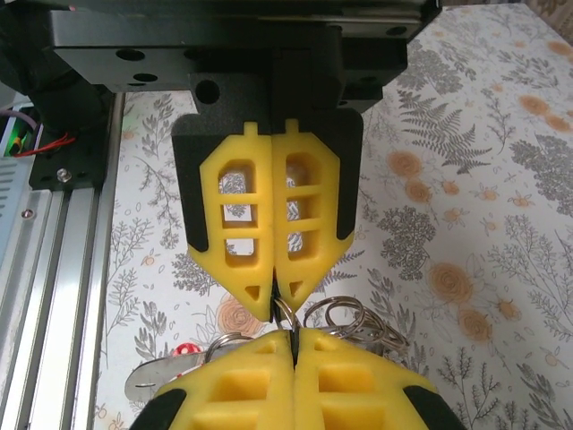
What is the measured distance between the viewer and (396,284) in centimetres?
32.2

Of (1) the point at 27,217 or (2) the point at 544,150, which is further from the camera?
(2) the point at 544,150

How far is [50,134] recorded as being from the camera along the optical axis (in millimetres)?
385

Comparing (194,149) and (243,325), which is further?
(243,325)

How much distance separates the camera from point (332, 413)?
0.189 feet

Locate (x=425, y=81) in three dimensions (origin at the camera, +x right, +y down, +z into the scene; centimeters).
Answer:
(19.6, -19.2, 49.9)

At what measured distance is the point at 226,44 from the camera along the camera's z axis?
85 mm

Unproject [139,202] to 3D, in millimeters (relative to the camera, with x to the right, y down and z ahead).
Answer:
(-154, -13, 357)

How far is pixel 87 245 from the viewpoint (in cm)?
32.8

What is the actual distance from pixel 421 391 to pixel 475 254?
326mm

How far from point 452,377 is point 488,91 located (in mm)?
403

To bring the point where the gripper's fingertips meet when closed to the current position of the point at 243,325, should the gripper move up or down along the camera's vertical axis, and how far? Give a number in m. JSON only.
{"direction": "down", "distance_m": 0.058}

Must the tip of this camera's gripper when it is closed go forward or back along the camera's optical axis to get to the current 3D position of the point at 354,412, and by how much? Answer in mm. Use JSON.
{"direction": "back", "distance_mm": 36}

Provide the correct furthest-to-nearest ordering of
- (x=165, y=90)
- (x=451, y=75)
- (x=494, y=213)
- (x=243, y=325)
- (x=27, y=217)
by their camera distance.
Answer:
(x=451, y=75), (x=494, y=213), (x=27, y=217), (x=243, y=325), (x=165, y=90)

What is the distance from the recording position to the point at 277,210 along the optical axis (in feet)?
0.333

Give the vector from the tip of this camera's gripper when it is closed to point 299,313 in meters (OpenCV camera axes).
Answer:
(0.008, 0.050, 0.208)

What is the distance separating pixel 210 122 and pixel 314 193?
0.115 ft

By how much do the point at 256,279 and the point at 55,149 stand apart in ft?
1.221

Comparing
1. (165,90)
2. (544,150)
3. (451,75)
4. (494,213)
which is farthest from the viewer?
(451,75)

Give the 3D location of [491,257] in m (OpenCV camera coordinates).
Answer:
(0.200, 0.042, 0.343)

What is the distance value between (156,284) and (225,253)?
0.767 feet

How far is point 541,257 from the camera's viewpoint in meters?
0.346

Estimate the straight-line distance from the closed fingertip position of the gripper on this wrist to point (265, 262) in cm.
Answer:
2.7

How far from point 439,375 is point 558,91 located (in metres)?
0.468

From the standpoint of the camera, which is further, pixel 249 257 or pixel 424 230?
pixel 424 230

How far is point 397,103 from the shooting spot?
467mm

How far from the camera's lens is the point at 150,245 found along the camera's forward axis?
331 millimetres
